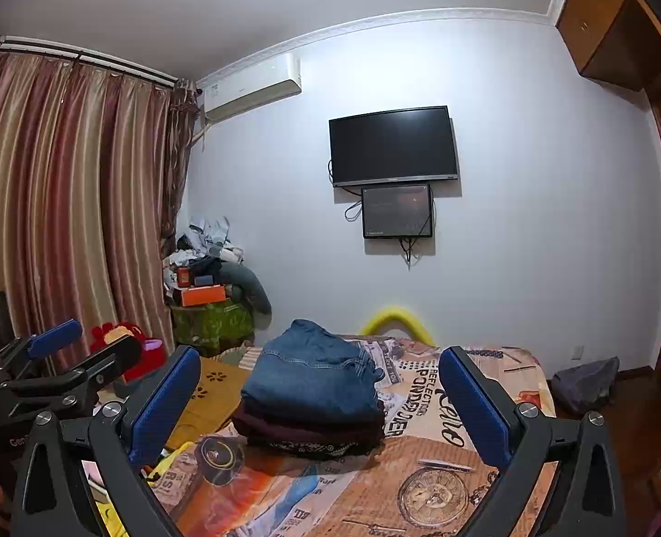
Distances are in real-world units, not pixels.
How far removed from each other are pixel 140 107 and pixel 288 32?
125.5cm

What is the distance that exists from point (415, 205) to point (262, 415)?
4.389 feet

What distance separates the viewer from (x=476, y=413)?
85mm

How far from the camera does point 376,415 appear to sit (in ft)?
1.371

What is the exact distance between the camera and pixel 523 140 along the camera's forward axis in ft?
4.075

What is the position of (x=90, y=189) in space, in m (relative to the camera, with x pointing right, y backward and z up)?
(-1.503, -1.249, 0.508)

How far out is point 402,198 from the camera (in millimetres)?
1476

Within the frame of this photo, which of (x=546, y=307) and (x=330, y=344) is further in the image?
(x=546, y=307)

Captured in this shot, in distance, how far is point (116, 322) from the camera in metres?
1.341

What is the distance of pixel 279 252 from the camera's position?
1.870m

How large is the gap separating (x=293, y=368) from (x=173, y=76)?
8.539ft

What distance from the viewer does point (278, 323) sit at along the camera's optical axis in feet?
6.349

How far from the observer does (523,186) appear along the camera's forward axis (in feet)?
4.224

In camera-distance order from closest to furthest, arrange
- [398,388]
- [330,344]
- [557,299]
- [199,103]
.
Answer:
1. [330,344]
2. [398,388]
3. [557,299]
4. [199,103]

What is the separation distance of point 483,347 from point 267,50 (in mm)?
2355

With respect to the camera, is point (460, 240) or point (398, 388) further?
point (460, 240)

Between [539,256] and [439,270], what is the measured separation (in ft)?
2.076

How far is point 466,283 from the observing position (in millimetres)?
1475

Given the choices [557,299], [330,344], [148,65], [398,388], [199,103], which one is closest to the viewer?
[330,344]

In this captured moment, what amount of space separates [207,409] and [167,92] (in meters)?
2.402

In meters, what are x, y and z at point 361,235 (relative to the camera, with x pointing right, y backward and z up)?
(0.183, -1.665, 0.196)

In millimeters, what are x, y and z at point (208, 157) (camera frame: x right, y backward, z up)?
(-980, -2022, 907)
